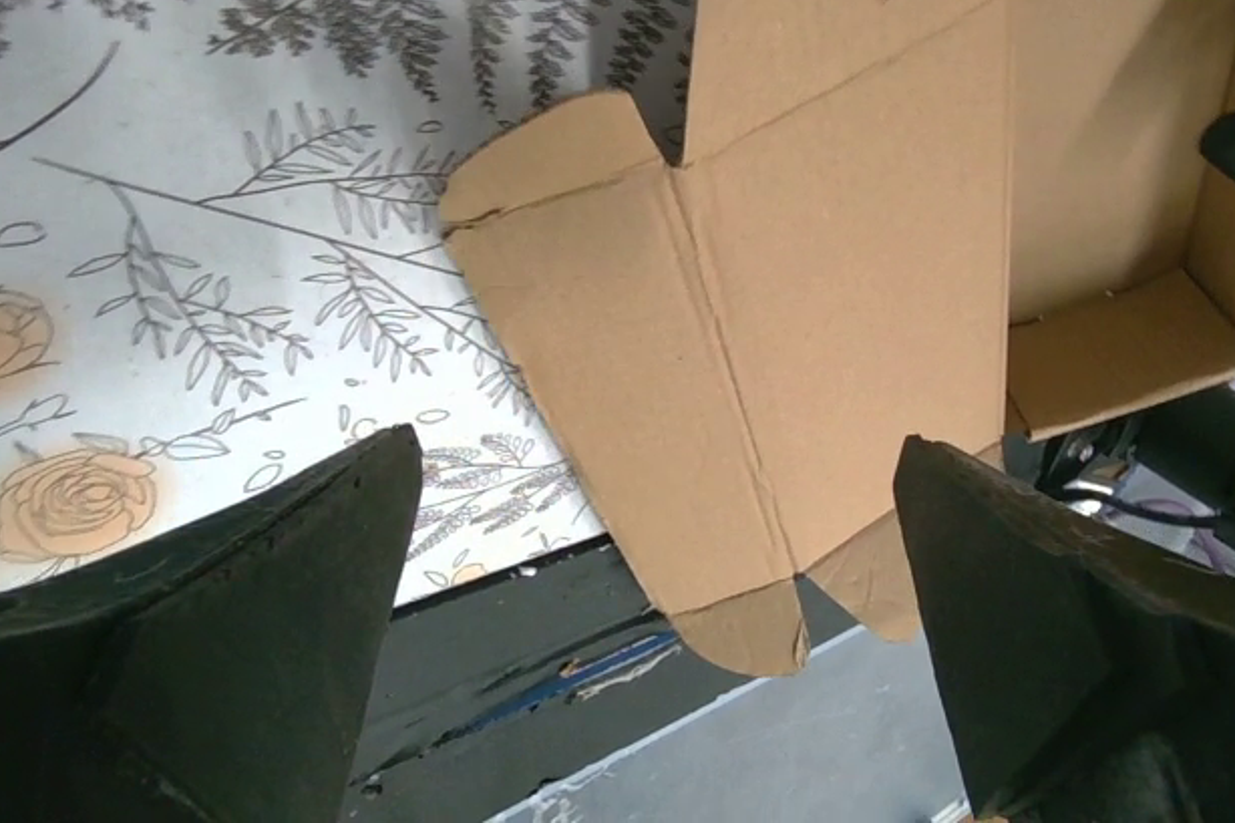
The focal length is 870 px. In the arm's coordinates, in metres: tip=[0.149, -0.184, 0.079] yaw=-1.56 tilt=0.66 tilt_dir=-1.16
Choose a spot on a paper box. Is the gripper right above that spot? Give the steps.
Paper box: at (757, 300)
Where the gripper would land: (487, 291)
Offset right in the picture ~ 0.060 m
Offset up in the picture ~ -0.013 m
Picture right, in the arm's axes = (cos(yaw), sin(yaw)) = (cos(-1.56), sin(-1.56)) = (0.011, -1.000)
Picture up, in the arm's axes = (-sin(yaw), cos(yaw)) = (1.000, 0.011)
Move = offset right * picture right + offset up * picture up = 0.060 * (0.011, -1.000) + (-0.013) * (1.000, 0.011) = (-0.012, -0.060) m
Target = tip + move = (0.149, -0.184) + (-0.012, -0.060) = (0.137, -0.244) m
Distance to move = sqrt((-0.012)**2 + (-0.060)**2) = 0.061 m
Lined up (within 0.02 m)? 0.061 >= 0.02, so no
